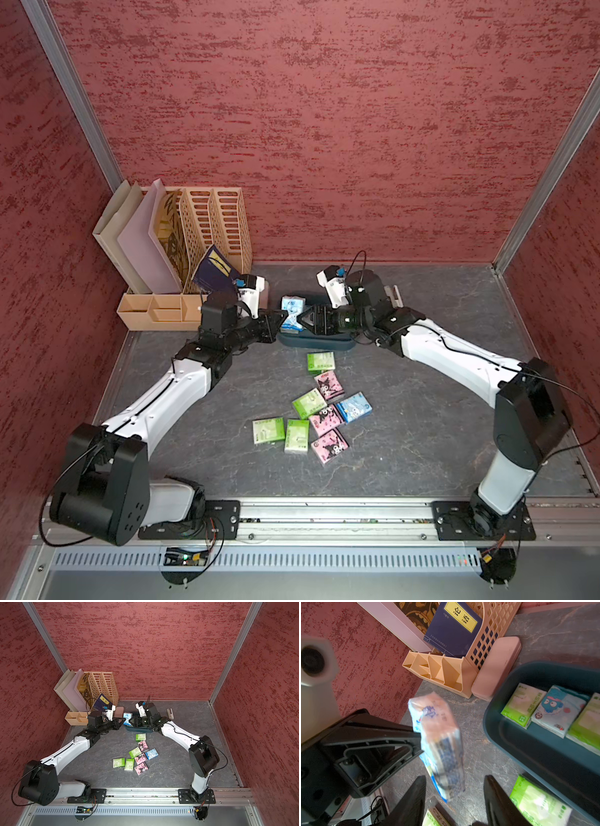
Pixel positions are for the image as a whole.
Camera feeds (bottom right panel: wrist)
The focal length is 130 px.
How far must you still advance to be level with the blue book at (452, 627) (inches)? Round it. 13 in
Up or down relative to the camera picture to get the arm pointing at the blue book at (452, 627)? up
